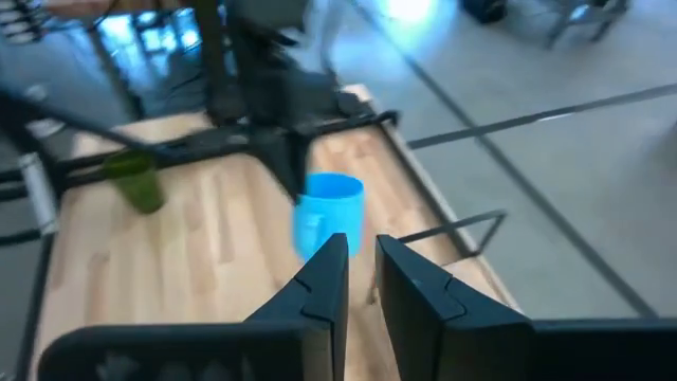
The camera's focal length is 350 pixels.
> Pulling the dark green cup toward the side edge of the photo it's closest to: left or right?
left
> Nudging the dark green cup so it sits further from the image's vertical centre line means moving it which way, right or left?
left
> If you set aside whichever of the dark green cup and the blue mug is farther from the camera, is the dark green cup what remains?
no
> Under the rule 'ignore the blue mug unless it is the farther of it and the dark green cup from the lens', is the blue mug ignored?
yes
